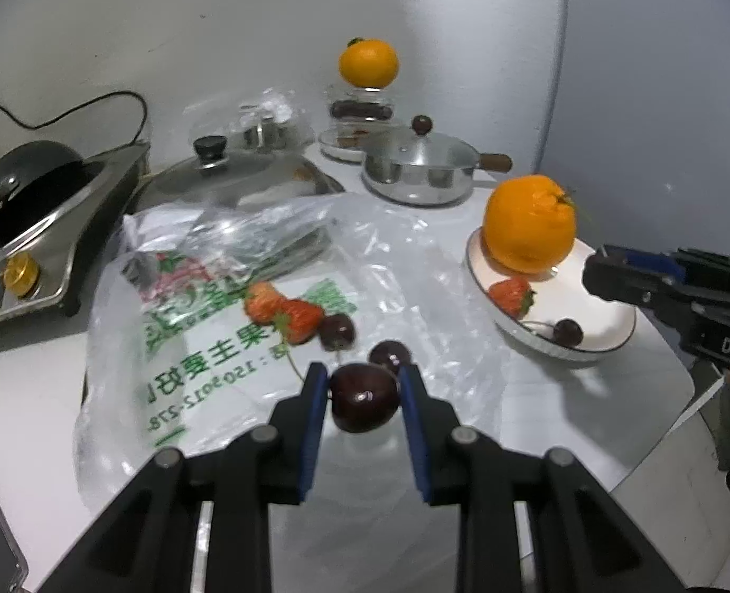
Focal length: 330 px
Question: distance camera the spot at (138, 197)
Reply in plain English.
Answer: About 310 millimeters.

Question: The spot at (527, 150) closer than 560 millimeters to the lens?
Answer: no

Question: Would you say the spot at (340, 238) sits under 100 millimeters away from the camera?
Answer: no

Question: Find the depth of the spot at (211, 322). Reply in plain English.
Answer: It's roughly 251 millimeters from the lens.

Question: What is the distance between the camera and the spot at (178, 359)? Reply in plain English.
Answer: Maybe 221 millimeters.

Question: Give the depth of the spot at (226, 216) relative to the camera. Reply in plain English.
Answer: 243 millimeters from the camera.

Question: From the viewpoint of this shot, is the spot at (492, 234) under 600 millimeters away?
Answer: yes

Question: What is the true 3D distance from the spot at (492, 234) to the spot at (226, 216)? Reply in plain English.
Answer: 232 millimeters or so.

